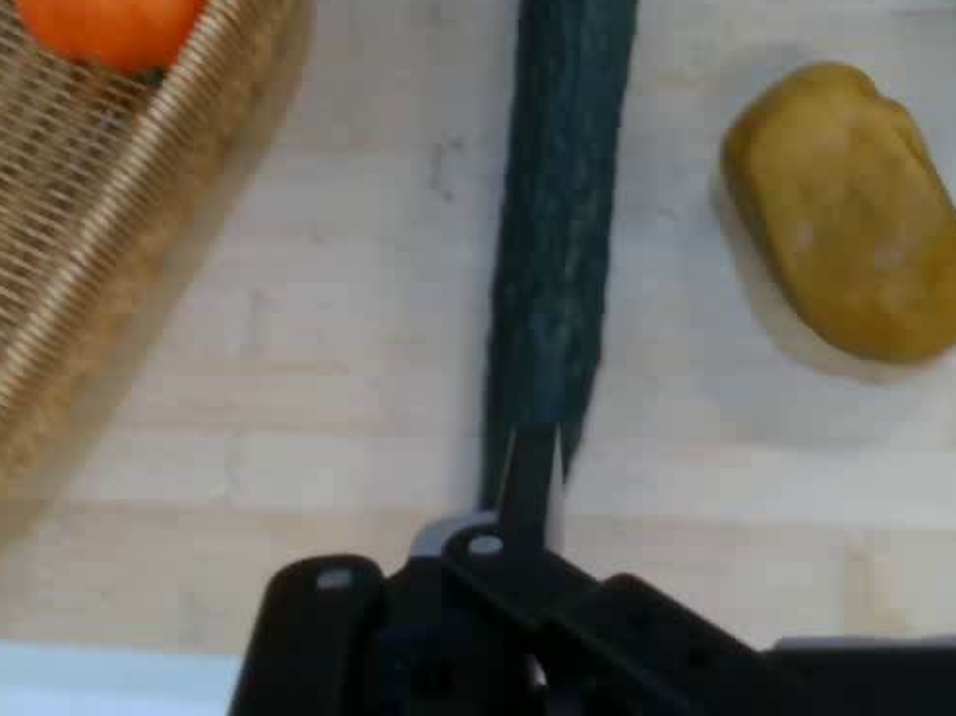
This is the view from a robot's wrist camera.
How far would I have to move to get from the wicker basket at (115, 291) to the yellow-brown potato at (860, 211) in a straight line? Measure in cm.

22.6 cm

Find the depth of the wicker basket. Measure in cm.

36.2 cm

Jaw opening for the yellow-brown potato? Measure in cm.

5.4 cm

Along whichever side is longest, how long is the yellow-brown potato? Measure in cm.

9.1 cm

